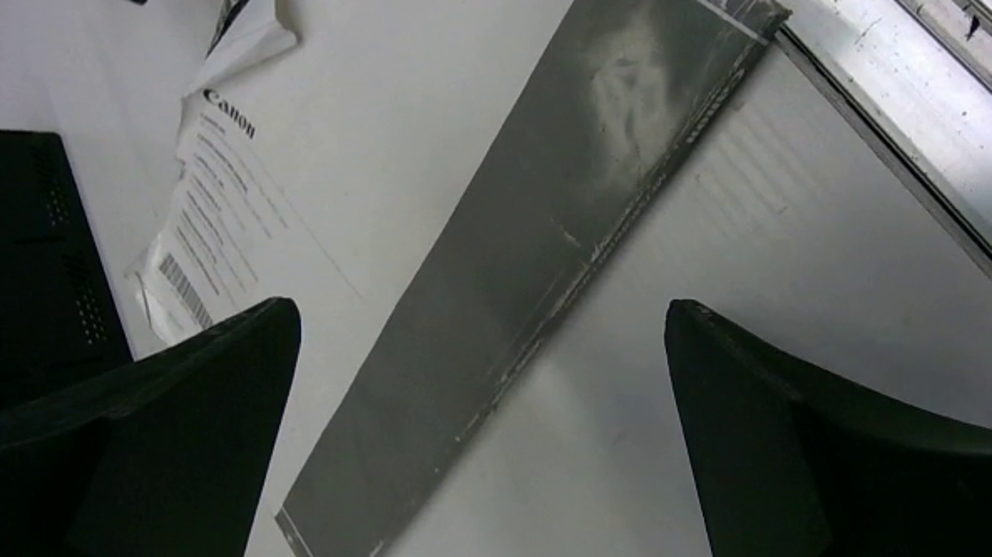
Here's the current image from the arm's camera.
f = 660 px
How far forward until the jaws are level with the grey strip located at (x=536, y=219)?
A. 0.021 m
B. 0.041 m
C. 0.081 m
B
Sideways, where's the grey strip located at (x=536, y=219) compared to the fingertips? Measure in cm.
Right by 1.4 cm.
